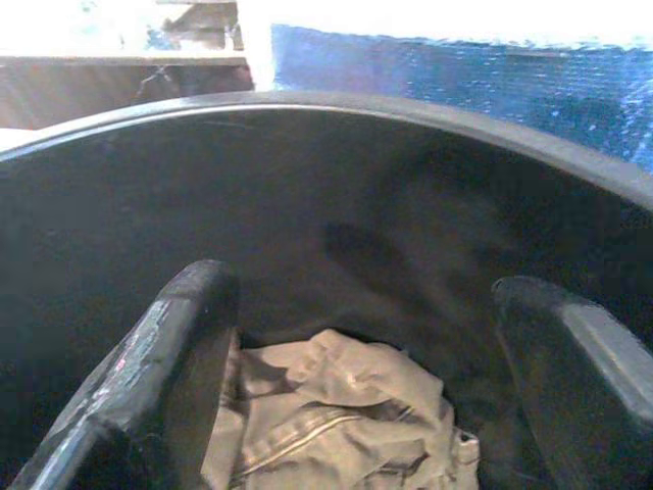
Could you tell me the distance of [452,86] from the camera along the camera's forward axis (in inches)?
9.48

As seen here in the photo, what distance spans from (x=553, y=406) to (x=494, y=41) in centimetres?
19.6

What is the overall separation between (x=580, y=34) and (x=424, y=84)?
0.264 feet

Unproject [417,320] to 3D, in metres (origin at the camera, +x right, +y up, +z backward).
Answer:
(0.044, -0.038, -0.212)

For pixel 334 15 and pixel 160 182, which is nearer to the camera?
pixel 160 182

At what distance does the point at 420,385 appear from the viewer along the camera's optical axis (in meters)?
0.219

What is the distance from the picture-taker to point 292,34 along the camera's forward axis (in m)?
0.261

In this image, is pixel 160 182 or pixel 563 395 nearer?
pixel 563 395

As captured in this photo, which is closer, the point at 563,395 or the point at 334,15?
the point at 563,395

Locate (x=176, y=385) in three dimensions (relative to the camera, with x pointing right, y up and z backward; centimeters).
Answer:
(-2.3, -2.1, -6.3)

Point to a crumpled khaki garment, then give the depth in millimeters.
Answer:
(337, 418), 214 millimeters

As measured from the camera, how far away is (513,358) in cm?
9.2

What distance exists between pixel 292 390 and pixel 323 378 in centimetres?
2.1

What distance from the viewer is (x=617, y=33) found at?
0.189 m

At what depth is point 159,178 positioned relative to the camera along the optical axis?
0.171 meters

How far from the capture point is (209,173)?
168 millimetres

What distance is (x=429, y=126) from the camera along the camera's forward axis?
131mm
